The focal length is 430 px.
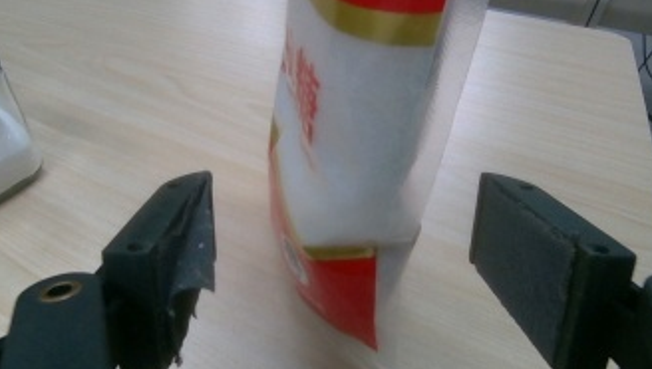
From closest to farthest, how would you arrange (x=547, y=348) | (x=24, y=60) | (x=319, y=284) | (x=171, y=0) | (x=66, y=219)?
(x=547, y=348) → (x=319, y=284) → (x=66, y=219) → (x=24, y=60) → (x=171, y=0)

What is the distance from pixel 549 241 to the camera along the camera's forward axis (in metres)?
0.08

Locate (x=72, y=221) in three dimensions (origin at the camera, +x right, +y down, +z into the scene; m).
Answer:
(-0.138, 0.020, 0.228)

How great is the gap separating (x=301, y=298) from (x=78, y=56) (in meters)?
0.33

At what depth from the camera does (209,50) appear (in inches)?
15.63

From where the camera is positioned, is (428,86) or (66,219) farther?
(66,219)

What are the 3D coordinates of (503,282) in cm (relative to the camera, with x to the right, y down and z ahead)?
(3.8, 2.1, 9.4)

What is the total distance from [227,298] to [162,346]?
13.3 centimetres

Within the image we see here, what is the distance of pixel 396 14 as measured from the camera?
85mm

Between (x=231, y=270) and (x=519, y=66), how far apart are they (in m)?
0.33

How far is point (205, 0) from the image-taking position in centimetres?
49.9

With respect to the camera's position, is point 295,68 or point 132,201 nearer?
point 295,68

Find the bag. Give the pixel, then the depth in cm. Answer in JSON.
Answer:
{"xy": [360, 82], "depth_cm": 10.0}

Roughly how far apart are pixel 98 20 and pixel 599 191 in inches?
18.77

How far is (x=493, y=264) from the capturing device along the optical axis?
9.8cm

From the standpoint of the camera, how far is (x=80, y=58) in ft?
1.23

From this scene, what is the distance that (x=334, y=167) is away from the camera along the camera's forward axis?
0.12 metres

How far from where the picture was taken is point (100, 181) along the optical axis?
252 millimetres
